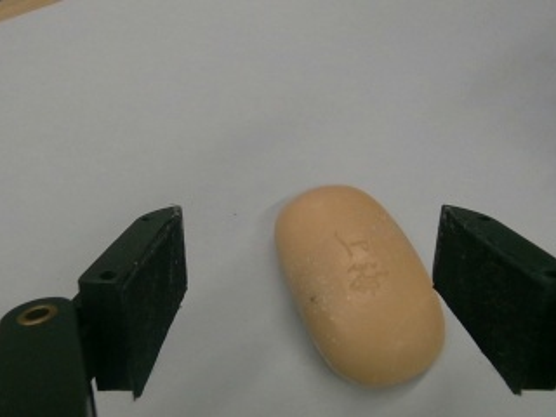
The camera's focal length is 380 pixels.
- measured depth of the surface at (443, 115): 240 mm
- closer: the surface at (555, 374) or the surface at (330, 263): the surface at (555, 374)
- the surface at (65, 47) camera distance: 273 mm
